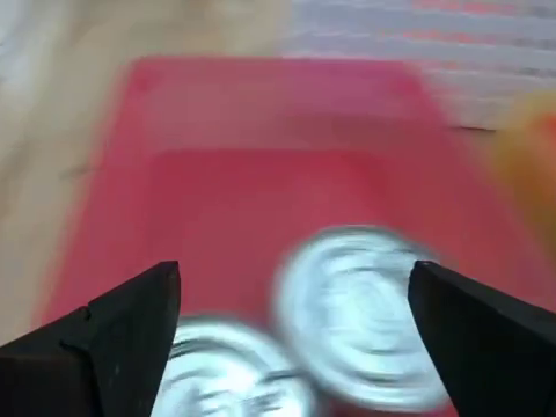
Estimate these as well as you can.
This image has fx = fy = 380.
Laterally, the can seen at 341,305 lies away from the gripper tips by 2.5 cm to the right.
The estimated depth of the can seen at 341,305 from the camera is 15.9 cm.
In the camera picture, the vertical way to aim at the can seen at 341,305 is down.
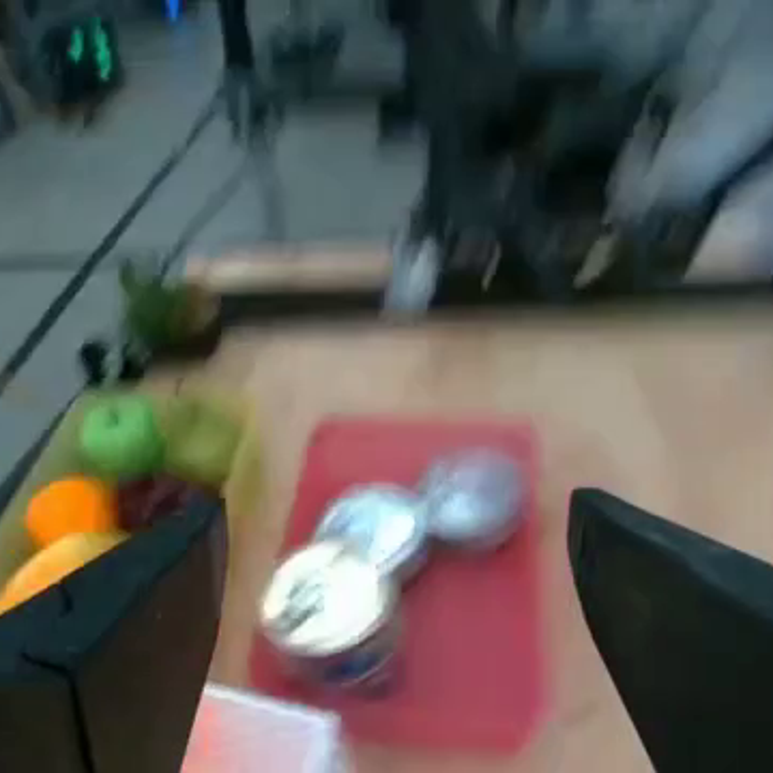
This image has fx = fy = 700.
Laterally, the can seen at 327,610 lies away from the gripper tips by 1.3 cm to the left.
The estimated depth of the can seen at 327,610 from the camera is 42.0 cm.
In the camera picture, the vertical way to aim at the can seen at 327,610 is down.
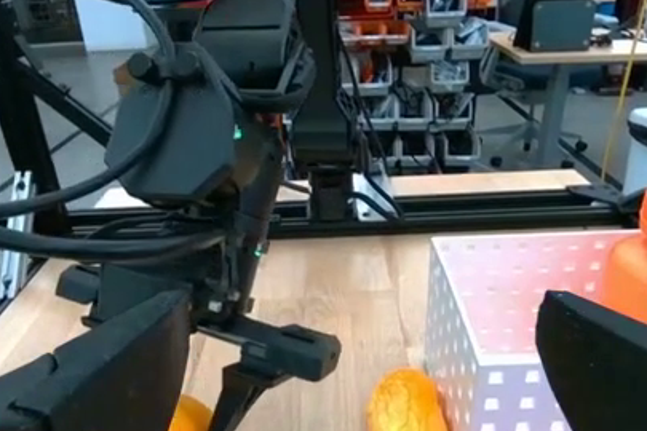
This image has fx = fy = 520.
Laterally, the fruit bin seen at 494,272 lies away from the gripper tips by 12.7 cm to the right.
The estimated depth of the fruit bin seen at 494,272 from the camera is 38.8 cm.
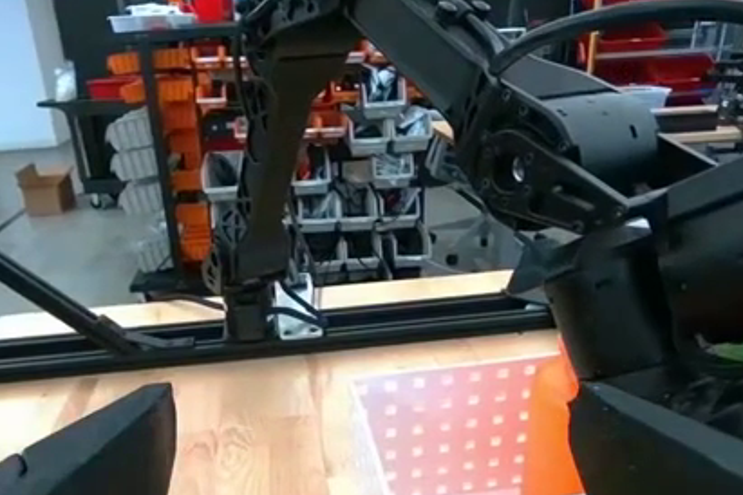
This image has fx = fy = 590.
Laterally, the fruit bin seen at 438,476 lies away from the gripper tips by 8.5 cm to the right.
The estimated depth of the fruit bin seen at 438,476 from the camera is 45.0 cm.
